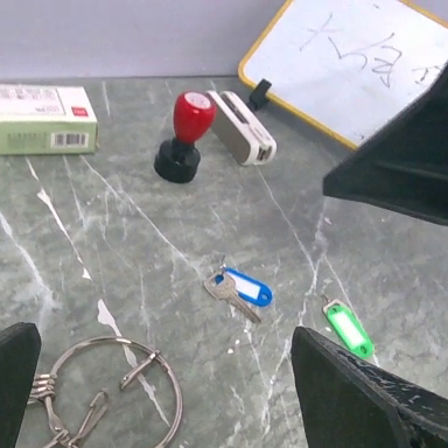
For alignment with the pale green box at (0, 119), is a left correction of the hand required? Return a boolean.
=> true
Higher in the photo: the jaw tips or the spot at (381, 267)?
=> the spot at (381, 267)
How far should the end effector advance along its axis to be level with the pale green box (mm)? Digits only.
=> 243
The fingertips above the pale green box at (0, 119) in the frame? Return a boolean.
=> false
